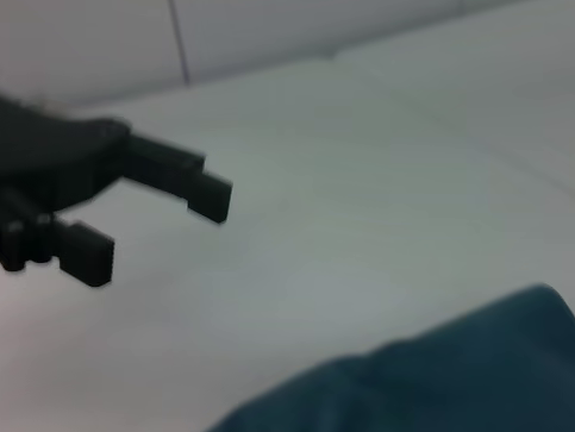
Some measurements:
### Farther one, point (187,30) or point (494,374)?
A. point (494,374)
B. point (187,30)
B. point (187,30)

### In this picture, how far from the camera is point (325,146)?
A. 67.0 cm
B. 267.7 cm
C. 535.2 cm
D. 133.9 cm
A. 67.0 cm

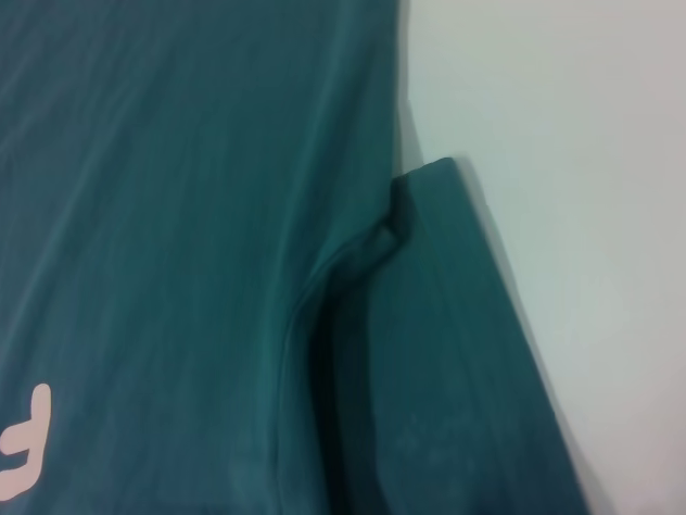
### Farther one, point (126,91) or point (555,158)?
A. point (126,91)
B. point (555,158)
A. point (126,91)

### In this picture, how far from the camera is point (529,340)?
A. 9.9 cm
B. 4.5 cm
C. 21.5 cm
C. 21.5 cm

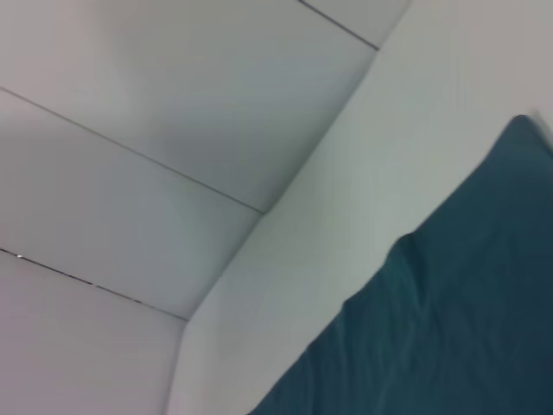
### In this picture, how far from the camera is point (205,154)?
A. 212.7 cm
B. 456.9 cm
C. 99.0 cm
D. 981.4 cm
C. 99.0 cm

